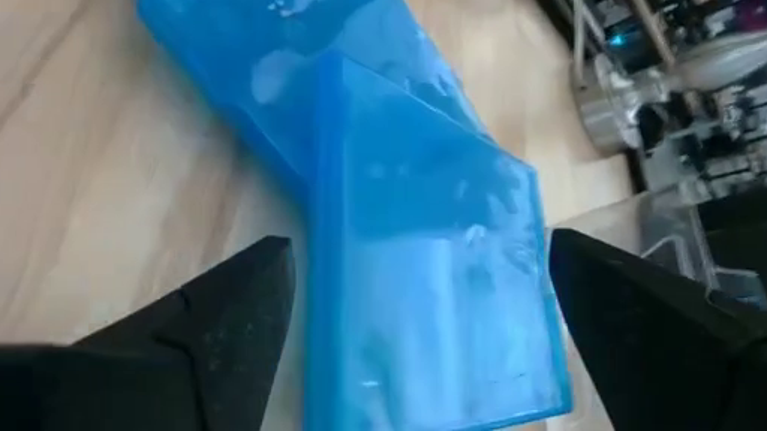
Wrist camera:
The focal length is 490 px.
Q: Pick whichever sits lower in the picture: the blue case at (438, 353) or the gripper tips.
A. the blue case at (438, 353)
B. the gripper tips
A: A
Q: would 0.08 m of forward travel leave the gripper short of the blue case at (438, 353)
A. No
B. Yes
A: A
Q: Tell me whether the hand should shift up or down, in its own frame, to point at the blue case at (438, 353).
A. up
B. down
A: B
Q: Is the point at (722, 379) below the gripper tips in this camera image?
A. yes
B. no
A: A
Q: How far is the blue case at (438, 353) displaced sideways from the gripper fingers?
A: 0.011 m to the right.
